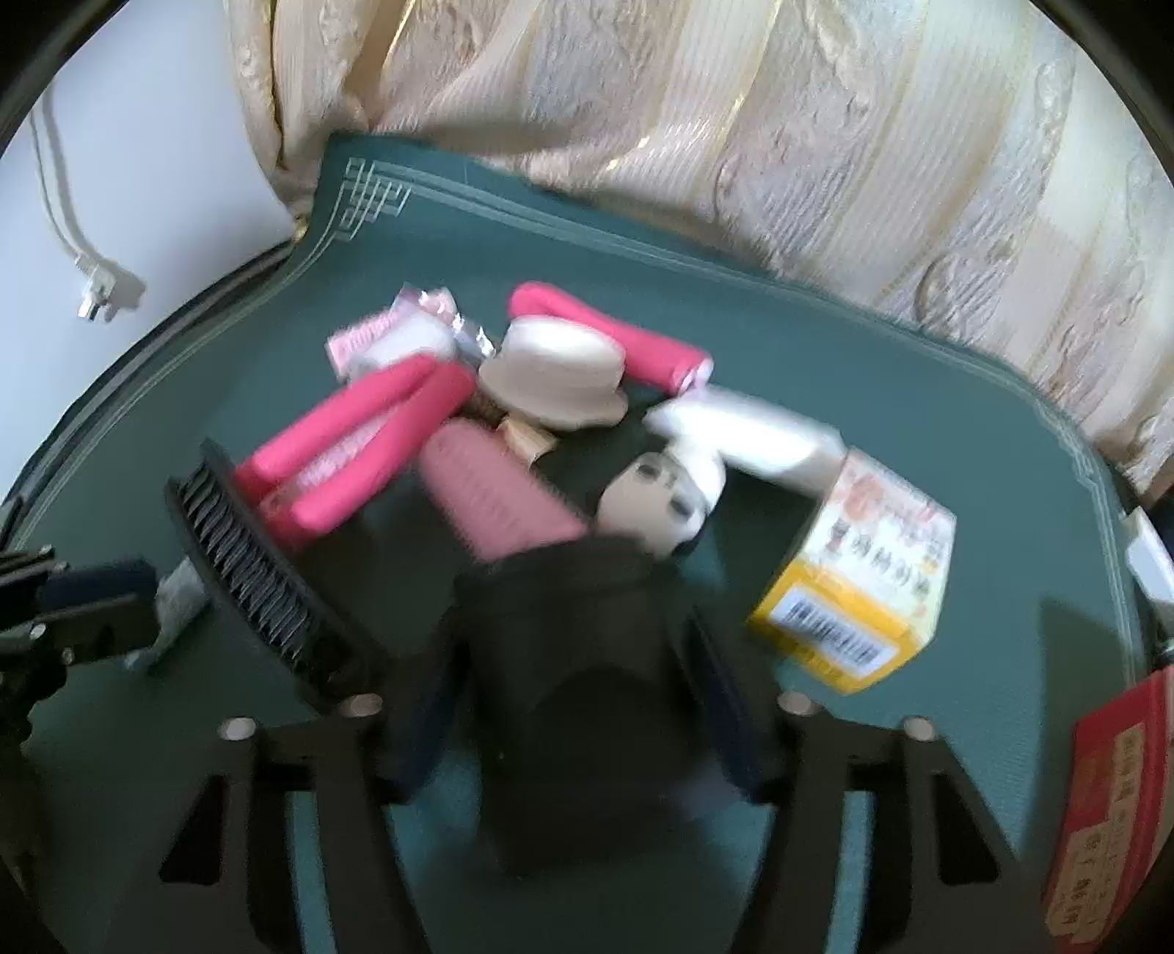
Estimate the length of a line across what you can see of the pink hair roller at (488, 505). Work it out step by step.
Real size ≈ 2.9 cm
Opposite edges: (460, 536), (525, 467)
Size in pixels = √((525 - 460)² + (536 - 467)²) = 95 px
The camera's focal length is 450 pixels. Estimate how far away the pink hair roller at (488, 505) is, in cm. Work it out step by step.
Distance from the camera = focal length × real size / size in pixels = 450 × 2.9 / 95 = 13.7 cm
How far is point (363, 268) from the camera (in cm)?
31.5
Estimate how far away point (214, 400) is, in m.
0.214
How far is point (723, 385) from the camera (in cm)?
21.1
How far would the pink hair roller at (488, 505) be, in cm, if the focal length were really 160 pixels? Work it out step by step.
Distance from the camera = focal length × real size / size in pixels = 160 × 2.9 / 95 = 4.9 cm
